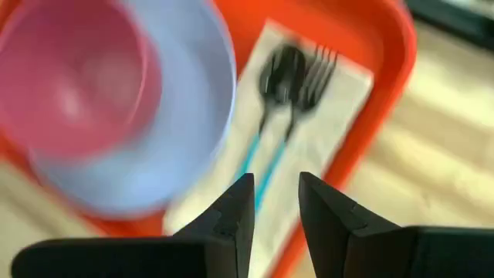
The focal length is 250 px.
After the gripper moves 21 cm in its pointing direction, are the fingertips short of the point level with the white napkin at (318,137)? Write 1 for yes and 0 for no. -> 0
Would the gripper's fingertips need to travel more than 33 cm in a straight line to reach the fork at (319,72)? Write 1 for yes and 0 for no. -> 0
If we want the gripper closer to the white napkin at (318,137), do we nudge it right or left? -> right
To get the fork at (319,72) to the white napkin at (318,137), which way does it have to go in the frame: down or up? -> down
